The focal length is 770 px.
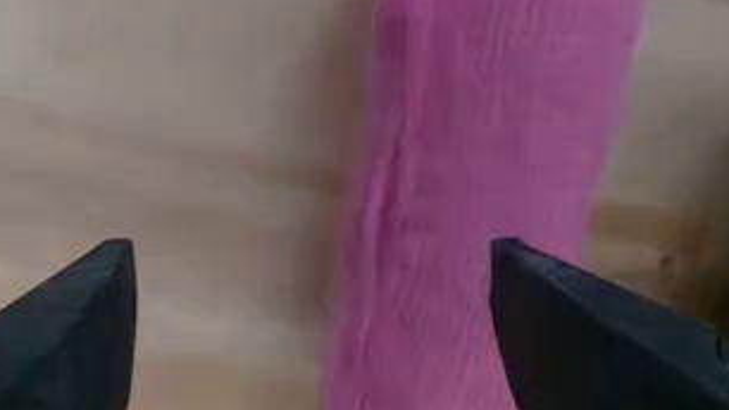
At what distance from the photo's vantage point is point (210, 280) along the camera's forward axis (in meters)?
0.173

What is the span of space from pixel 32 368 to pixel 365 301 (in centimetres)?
9.6

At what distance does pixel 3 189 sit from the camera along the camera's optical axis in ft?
0.520

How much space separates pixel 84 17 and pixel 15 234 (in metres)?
0.051

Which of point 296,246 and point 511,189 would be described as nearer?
point 511,189

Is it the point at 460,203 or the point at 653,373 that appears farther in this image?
the point at 460,203

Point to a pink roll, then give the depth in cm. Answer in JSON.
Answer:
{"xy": [489, 184], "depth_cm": 14.8}

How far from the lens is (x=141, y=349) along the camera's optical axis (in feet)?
0.583

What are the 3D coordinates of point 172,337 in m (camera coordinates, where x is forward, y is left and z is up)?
(0.177, 0.044, -0.030)

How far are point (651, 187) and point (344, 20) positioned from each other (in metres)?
0.077

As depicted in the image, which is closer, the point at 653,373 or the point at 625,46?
the point at 653,373

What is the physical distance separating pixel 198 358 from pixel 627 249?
100mm

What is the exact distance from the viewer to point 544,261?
10.2 cm

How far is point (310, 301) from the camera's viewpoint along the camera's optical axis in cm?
17.8

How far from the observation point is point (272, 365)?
0.184m

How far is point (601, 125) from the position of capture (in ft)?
0.482

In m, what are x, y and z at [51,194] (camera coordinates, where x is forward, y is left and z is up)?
(0.161, 0.068, 0.002)

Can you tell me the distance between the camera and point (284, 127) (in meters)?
0.162
